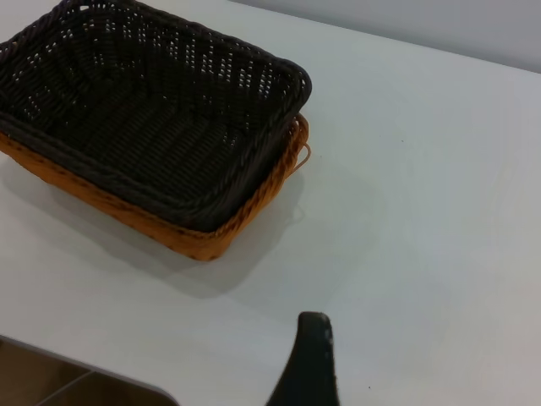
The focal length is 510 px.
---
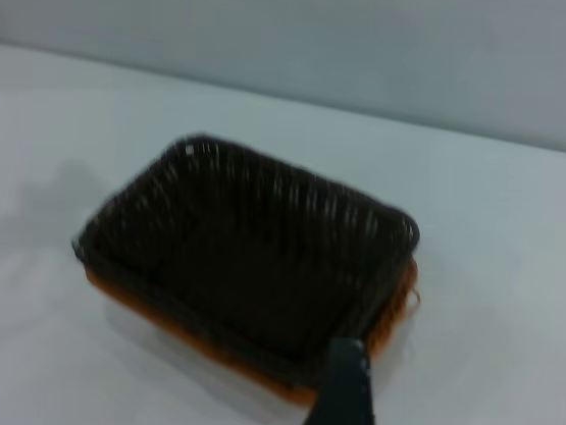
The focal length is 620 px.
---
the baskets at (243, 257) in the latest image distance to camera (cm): 70.2
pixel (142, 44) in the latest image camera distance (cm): 96.1
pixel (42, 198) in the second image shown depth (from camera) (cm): 82.3
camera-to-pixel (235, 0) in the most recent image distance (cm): 82.8
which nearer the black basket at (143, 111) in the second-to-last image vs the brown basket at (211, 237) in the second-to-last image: brown basket
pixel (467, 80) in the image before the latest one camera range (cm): 71.6
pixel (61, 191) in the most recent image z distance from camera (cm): 83.0
